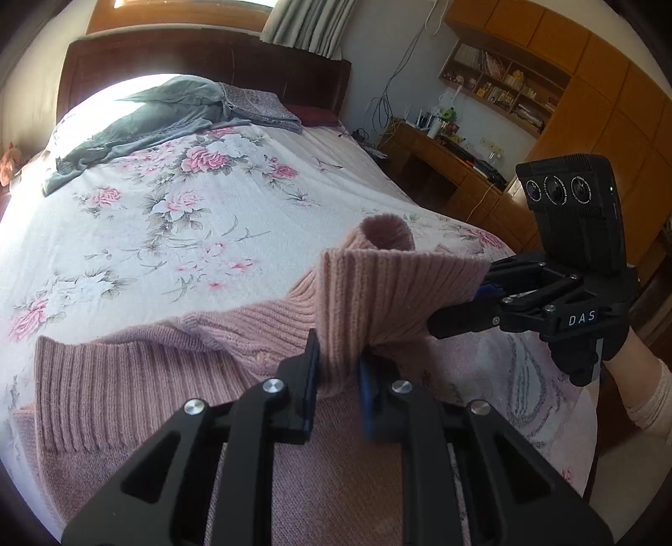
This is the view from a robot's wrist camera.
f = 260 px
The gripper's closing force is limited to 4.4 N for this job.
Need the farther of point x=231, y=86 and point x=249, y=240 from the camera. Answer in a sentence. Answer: As for point x=231, y=86 and point x=249, y=240, the farther away is point x=231, y=86.
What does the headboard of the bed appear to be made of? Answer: The headboard appears to be made of dark wood.
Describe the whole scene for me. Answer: This is a bedroom with a large bed covered in a floral sheet, and a knitted garment lies on it in front of the camera. Black gripper jaws are in the foreground, and a second black gripper held by a person reaches in from the right. Behind the bed there is a window with a curtain, along with a desk, shelves and cabinets.
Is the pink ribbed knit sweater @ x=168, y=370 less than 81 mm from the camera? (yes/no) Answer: no
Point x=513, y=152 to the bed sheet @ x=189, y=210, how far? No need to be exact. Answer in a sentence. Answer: The vector from point x=513, y=152 to the bed sheet @ x=189, y=210 has a length of 2519 mm.
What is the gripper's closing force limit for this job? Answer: 4.4 N
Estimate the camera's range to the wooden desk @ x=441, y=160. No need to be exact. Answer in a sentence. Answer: From the lens, the wooden desk @ x=441, y=160 is about 1817 mm away.
